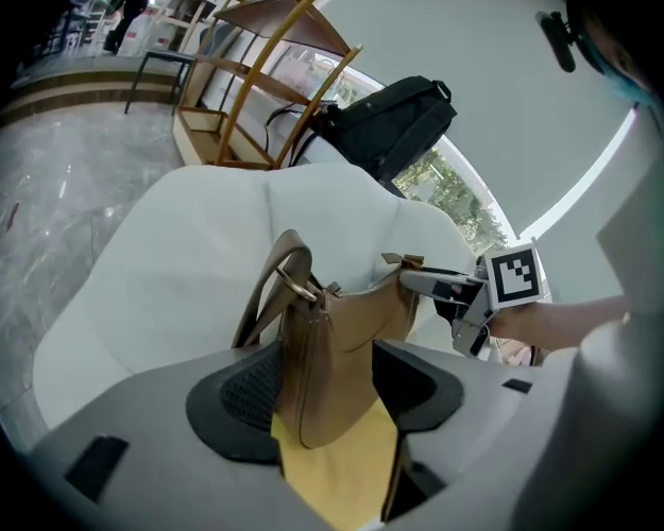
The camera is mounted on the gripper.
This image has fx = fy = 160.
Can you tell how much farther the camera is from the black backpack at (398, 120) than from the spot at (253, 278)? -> 25.9 cm.
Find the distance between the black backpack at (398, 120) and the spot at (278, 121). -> 47.6 cm.
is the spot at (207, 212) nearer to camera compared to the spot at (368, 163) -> Yep.
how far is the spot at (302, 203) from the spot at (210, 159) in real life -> 42.3 cm.
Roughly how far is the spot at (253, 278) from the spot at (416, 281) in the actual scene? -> 21.7 cm.
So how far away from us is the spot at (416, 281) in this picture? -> 21.9 cm.
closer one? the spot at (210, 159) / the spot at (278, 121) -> The spot at (210, 159).
